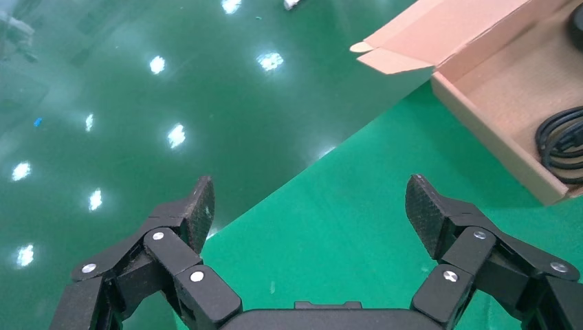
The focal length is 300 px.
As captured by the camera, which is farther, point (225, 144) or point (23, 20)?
point (23, 20)

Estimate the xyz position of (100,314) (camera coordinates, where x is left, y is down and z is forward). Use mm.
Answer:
(52, 39, 80)

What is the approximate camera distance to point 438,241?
4.84 inches

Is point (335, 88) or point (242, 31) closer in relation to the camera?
point (335, 88)

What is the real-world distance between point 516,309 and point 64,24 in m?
1.196

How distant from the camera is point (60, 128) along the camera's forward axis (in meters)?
0.744

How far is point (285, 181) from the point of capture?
1.448 feet

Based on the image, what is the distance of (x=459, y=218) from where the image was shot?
11.5 cm

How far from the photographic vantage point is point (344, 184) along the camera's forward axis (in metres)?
0.400

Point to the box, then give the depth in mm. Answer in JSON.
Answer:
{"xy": [480, 104], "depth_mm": 353}

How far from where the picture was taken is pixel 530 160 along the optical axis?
0.287m

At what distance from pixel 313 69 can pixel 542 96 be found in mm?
294

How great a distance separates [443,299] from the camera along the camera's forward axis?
76 mm

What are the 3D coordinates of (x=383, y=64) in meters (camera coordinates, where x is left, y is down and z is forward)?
(-0.129, -0.148, 0.424)

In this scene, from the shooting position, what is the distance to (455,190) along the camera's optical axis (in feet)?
1.123

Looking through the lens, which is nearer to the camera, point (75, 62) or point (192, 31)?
point (192, 31)

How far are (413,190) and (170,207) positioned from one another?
11.4cm

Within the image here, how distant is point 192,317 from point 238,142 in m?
0.426
